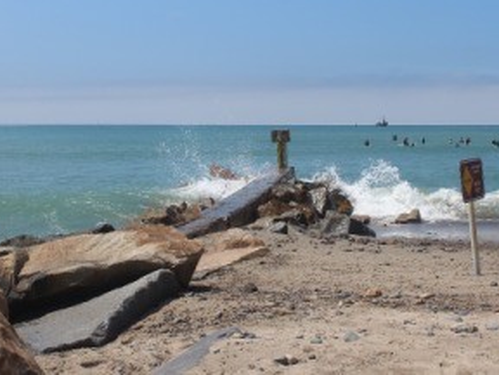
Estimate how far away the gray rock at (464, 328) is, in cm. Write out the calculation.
Opposite edges: (450, 328), (478, 328)
Real span ≈ 20.8 cm
Apparent span = 478 - 450 = 28 px
Focal length ≈ 850 px
Distance = focal length · real span / apparent span = 850 · 20.8 / 28 = 631.4 cm
